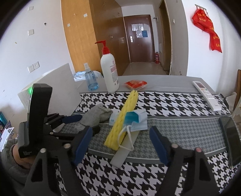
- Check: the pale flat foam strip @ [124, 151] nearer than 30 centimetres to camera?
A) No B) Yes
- B) Yes
